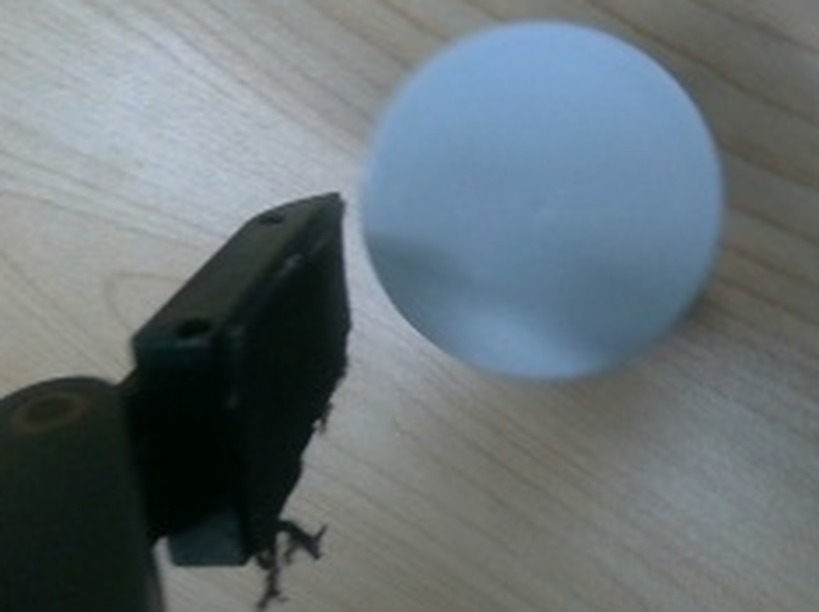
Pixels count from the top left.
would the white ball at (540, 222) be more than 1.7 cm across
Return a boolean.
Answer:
true
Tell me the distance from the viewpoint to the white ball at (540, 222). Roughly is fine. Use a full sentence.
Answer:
The camera is separated from the white ball at (540, 222) by 8 cm.
